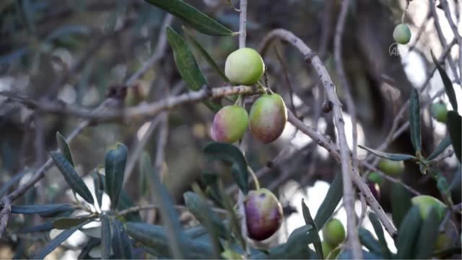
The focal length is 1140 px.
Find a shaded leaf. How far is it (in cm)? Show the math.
Location: (188, 66)
Edges: (166, 27), (215, 111)
Span in pixels = sqrt((215 - 166)^2 + (111 - 27)^2) = 97 px
Physical span ≈ 4.4 cm
Distance = focal length * physical span / span in pixels = 1140 * 4.4 / 97 = 51.7 cm
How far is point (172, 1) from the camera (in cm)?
51.5
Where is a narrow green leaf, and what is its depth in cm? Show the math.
Location: (169, 218)
Edges: (153, 169), (182, 258)
Span in pixels = sqrt((182 - 153)^2 + (258 - 169)^2) = 94 px
Physical span ≈ 3.2 cm
Distance = focal length * physical span / span in pixels = 1140 * 3.2 / 94 = 38.8 cm
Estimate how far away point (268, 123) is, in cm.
47.3
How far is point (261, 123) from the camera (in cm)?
47.6
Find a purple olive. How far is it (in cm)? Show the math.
Location: (262, 214)
Edges: (261, 188), (263, 239)
Span in pixels = sqrt((263 - 261)^2 + (239 - 188)^2) = 51 px
Physical span ≈ 2.1 cm
Distance = focal length * physical span / span in pixels = 1140 * 2.1 / 51 = 46.9 cm
